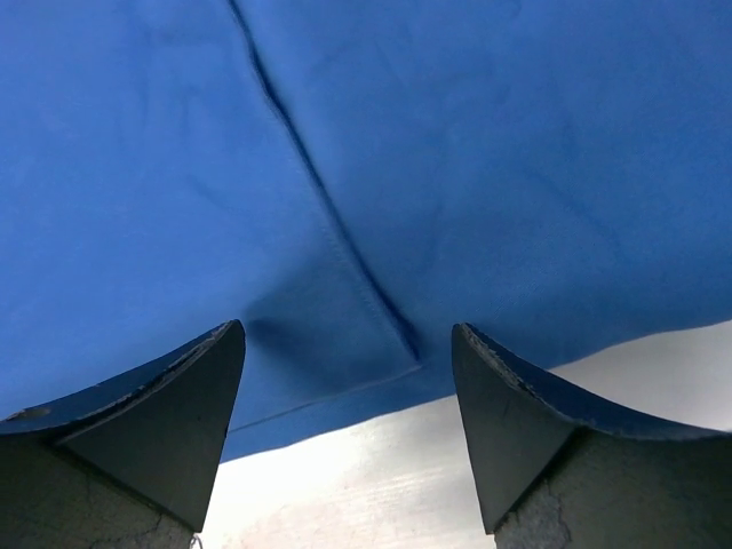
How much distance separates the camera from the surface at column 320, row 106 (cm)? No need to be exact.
Around 16 cm.

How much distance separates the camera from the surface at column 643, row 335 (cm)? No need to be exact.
Around 16 cm.

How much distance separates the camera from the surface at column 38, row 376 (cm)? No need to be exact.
Around 19 cm.

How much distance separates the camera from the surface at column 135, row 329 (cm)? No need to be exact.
Around 18 cm.

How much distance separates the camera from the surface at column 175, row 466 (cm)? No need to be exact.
Around 10 cm.

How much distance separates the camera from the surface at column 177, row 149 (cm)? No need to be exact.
Around 17 cm.

